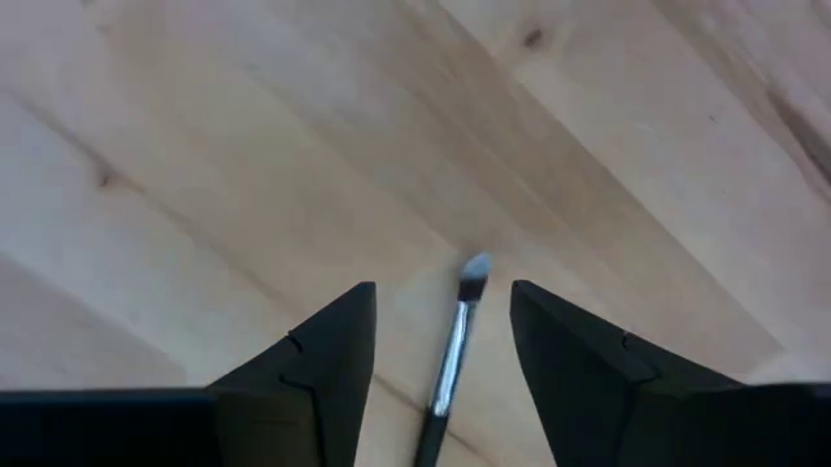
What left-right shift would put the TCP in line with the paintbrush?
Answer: right 0.3 inches
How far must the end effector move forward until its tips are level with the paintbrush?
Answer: about 0.7 inches
